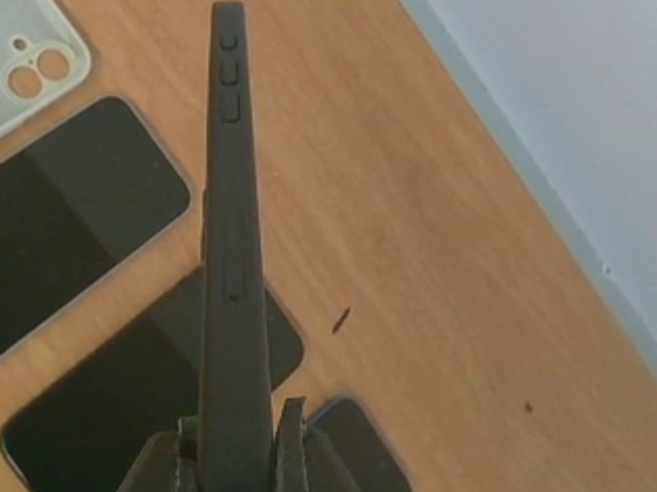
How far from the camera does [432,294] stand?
489mm

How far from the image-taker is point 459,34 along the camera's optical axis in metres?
0.55

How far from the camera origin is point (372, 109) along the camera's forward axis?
1.599 feet

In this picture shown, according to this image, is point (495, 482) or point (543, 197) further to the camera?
point (543, 197)

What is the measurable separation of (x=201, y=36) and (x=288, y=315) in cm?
15.6

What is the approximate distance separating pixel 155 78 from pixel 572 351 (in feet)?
1.03

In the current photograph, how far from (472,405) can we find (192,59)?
25.2cm

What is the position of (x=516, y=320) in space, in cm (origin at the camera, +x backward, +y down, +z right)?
(-52.1, 4.4, 11.2)

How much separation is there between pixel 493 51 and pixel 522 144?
2.73 inches

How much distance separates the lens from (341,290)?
45.3 centimetres

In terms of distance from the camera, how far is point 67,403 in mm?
354

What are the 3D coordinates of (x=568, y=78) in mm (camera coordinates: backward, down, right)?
(-520, -104, 147)

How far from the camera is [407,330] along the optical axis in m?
0.47

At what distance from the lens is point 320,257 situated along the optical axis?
448 mm

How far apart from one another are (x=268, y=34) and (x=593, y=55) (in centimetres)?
19.5

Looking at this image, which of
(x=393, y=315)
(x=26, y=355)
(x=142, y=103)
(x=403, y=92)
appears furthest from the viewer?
(x=403, y=92)

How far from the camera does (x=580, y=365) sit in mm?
546

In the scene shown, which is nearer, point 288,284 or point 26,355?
point 26,355

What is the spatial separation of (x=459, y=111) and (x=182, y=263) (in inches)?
8.62

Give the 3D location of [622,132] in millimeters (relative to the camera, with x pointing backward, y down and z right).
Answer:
(-521, -70, 178)

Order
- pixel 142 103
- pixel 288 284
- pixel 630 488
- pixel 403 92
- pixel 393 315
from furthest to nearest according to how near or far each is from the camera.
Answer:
pixel 630 488
pixel 403 92
pixel 393 315
pixel 288 284
pixel 142 103

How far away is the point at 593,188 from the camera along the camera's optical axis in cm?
56.5

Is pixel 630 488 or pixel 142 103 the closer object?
pixel 142 103
